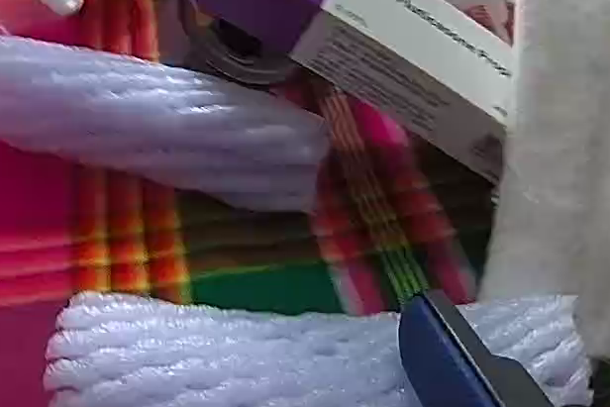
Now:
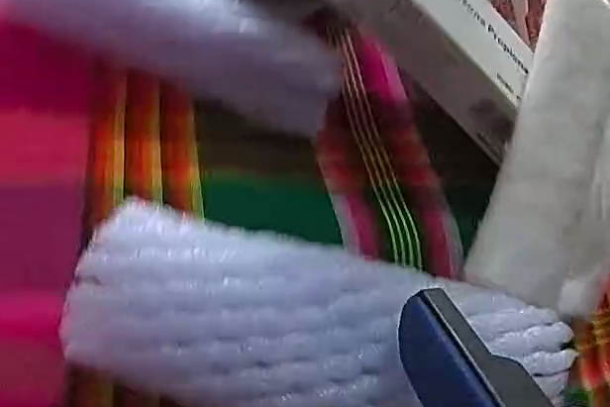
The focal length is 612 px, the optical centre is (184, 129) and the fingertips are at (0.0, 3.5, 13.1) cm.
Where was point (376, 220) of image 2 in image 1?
[382, 285]
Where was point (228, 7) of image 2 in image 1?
[194, 86]
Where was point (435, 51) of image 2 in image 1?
[416, 93]
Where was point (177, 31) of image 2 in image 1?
[145, 122]
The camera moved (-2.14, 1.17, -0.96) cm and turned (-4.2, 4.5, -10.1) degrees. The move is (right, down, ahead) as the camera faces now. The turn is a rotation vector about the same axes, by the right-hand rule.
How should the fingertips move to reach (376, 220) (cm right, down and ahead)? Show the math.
In image 1: (382, 285)
Lens distortion: large, but it mostly cancels out here
With the camera's turn undone = (382, 285) rotated by (4.2, -4.5, 10.1) degrees = (302, 262)
Shift in x = 302 - 376 = -74 px
Pixels from centre = 302 - 184 = 118 px
Depth = (focal length · move right - pixels from centre · move ahead) / shift = (612 · (-2.14) - 118 · (-0.96)) / (-74) = (-1309.68 - (-113.28)) / (-74) = -1196.4 / (-74) = 16.2 cm
Right of the camera ≈ 5.3 cm
Down from the camera ≈ 2.5 cm
From the fingertips = (right, down, depth) - fingertips = (5.3, 2.5, 16.2) - (0.0, 3.5, 13.1) = (5.3, -1.0, 3.1) cm
Between the fingers? no
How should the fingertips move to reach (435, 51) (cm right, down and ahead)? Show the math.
In image 1: (416, 93)
Lens distortion: too large to triangulate
Estimated depth ≈ 16.5 cm
Right of the camera ≈ 7.2 cm
Down from the camera ≈ -2.2 cm
From the fingertips = (right, down, depth) - fingertips = (7.2, -2.2, 16.5) - (0.0, 3.5, 13.1) = (7.2, -5.7, 3.4) cm
Between the fingers? no
